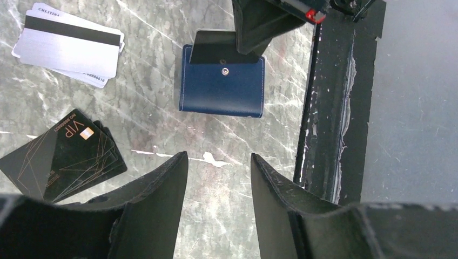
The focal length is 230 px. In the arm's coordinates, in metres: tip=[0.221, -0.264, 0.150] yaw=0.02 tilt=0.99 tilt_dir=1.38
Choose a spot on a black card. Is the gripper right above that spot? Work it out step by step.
Black card: pixel (43, 167)
Spot straight below the gripper: (187, 152)
Offset right in the image ≈ -0.143 m
Offset up in the image ≈ -0.015 m
Image right, in the arm's axes = (cos(yaw), sin(yaw)) = (cos(0.02), sin(0.02)) = (1.000, 0.020)
Image up, in the arm's axes = (-sin(yaw), cos(yaw)) = (-0.020, 1.000)
Move = offset right × image right + offset up × image up = -0.143 × (1.000, 0.020) + (-0.015) × (-0.020, 1.000) = (-0.143, -0.018) m
Target = tip + move = (0.221, -0.264) + (-0.143, -0.018) = (0.078, -0.282) m
Length of the move = √((-0.143)² + (-0.018)²) = 0.144 m
Lined up (within 0.02 m)? 0.144 ≥ 0.02, so no
